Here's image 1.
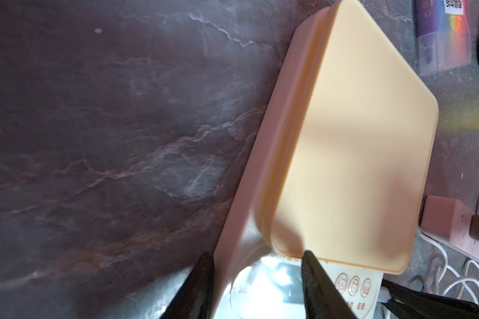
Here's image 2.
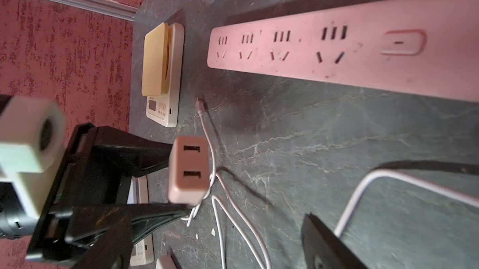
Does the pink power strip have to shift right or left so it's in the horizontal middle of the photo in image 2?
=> left
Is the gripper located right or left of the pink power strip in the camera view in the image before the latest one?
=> left
